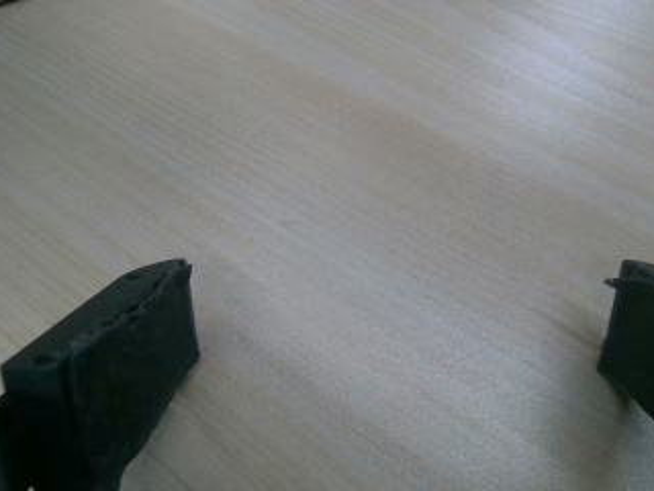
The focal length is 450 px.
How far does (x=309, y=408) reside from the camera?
9.5cm

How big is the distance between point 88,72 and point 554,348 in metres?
0.157

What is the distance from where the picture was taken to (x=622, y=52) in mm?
140

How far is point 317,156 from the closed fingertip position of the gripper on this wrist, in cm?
4.0

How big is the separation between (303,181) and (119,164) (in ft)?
0.171

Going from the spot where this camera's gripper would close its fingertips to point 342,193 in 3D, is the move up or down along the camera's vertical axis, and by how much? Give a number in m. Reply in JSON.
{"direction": "up", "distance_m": 0.020}

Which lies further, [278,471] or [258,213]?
[258,213]

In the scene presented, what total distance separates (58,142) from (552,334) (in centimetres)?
14.3

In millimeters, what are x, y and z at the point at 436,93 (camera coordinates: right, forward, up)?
(34, 135, 47)

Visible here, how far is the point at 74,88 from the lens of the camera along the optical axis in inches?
5.64

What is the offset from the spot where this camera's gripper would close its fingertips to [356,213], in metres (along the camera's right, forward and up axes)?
(-0.009, 0.005, 0.015)

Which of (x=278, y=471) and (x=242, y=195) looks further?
(x=242, y=195)

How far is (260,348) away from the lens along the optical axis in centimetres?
10.2

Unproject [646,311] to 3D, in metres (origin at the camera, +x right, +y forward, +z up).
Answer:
(0.054, 0.070, -0.011)

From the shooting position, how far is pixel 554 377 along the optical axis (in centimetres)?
9.5

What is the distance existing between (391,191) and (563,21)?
94 mm

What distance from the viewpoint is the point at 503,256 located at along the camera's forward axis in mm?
108

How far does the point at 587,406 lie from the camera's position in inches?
3.60

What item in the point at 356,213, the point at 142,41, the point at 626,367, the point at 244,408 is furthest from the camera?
the point at 142,41

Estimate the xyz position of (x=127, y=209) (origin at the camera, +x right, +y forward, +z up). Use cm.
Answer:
(-5.2, 12.1, 0.9)

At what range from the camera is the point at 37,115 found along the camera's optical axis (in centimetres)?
13.9

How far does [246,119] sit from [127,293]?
0.257 feet

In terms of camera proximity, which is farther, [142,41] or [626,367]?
[142,41]

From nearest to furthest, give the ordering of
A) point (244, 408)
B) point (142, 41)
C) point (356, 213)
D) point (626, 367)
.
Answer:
point (626, 367)
point (244, 408)
point (356, 213)
point (142, 41)

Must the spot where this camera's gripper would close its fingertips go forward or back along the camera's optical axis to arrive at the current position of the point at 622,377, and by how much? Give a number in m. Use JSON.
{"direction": "back", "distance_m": 0.032}

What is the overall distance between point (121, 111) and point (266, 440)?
4.12 inches

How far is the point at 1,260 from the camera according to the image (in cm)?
11.6
